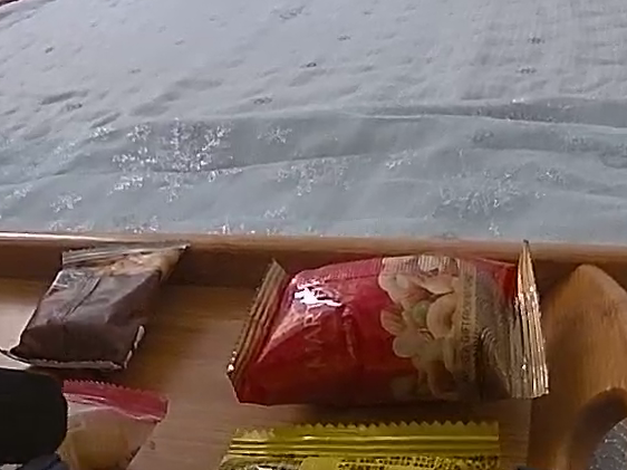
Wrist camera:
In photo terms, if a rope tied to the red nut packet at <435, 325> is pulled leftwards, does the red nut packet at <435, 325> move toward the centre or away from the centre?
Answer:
toward the centre
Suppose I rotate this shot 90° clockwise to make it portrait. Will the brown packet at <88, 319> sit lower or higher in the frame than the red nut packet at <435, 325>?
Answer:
higher
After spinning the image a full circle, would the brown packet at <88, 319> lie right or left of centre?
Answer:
left
